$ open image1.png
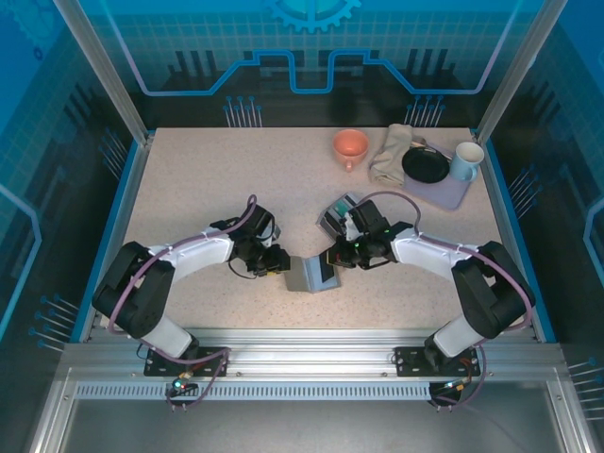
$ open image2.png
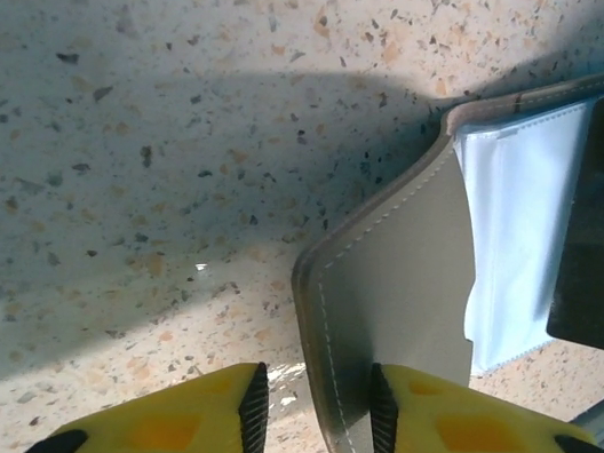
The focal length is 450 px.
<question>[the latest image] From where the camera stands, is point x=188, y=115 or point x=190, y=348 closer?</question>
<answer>Point x=188, y=115</answer>
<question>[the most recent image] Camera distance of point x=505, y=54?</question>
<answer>~12.6 cm</answer>
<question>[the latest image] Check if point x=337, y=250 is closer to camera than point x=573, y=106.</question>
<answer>Yes</answer>
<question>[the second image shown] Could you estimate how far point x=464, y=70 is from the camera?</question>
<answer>~12.1 cm</answer>
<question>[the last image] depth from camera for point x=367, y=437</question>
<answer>~9.5 cm</answer>
